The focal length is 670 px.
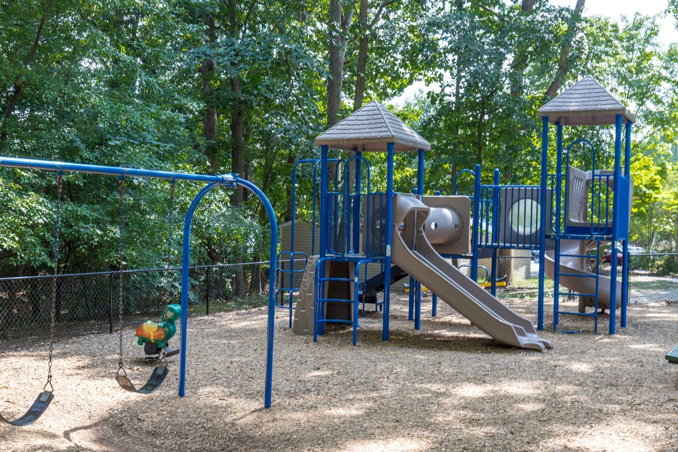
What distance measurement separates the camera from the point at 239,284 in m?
16.8

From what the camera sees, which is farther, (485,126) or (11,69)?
(485,126)

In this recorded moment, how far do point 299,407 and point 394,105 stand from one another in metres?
24.9

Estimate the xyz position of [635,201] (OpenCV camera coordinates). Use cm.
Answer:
(1181, -97, 2707)

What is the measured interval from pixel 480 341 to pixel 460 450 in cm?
532

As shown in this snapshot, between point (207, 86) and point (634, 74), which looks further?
point (634, 74)

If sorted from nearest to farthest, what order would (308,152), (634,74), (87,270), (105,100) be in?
(105,100), (87,270), (308,152), (634,74)

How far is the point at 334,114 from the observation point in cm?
1770

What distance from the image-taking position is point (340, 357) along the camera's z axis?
852 cm

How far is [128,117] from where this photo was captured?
12042mm

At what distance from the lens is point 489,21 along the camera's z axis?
63.5 ft

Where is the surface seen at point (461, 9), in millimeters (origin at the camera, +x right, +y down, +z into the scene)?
(3583, -6324, 19636)

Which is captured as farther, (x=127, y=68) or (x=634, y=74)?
(x=634, y=74)

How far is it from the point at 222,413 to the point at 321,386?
4.11 feet

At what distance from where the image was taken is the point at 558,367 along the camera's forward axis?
312 inches

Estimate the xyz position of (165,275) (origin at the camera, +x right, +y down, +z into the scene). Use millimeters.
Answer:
(-3354, 954, 13007)

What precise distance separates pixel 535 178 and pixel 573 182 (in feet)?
29.9

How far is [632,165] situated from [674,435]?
78.6 feet

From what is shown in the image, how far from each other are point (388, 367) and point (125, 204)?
21.1 ft

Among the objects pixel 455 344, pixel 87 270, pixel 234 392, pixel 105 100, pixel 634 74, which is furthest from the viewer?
pixel 634 74

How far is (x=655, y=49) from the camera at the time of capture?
33.3m

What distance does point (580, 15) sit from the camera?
1855cm

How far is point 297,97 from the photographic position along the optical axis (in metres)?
17.2
